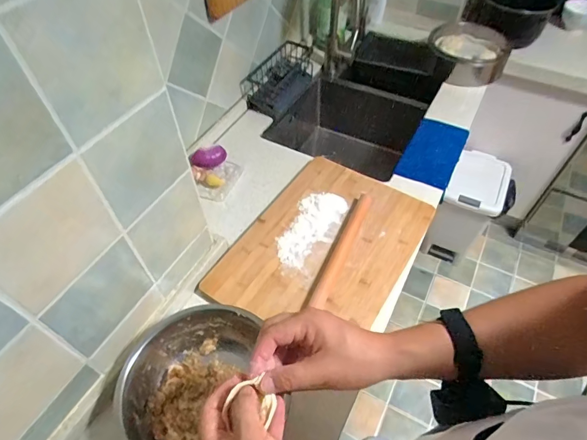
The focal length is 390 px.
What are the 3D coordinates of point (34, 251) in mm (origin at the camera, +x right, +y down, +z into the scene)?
(-291, 35, 439)

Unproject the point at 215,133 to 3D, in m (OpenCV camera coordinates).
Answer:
(-0.210, -0.234, 1.053)

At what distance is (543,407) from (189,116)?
893 mm

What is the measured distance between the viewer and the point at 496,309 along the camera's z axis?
0.42 metres

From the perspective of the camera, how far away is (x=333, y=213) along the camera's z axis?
2.849 ft

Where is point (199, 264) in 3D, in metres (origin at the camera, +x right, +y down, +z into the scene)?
(-0.185, 0.088, 0.770)

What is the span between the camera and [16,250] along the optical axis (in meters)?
0.42

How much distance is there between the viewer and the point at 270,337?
401 mm

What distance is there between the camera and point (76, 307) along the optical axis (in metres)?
0.54

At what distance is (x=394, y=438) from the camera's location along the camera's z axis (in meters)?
1.29

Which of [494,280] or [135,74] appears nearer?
[135,74]

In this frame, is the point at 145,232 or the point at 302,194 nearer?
the point at 145,232

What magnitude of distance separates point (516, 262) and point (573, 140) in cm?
56.1

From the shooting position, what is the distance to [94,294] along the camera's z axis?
0.55m

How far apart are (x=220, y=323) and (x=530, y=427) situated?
483mm

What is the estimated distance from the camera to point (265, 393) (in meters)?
0.39

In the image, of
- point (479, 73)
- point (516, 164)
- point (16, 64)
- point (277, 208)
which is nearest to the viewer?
point (16, 64)

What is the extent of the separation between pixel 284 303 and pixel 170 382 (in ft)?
0.78

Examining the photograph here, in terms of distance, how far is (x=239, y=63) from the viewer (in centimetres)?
105.0

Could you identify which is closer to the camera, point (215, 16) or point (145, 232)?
point (145, 232)

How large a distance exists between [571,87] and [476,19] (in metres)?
0.37

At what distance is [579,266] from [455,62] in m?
1.12

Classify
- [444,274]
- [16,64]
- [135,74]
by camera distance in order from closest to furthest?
[16,64], [135,74], [444,274]
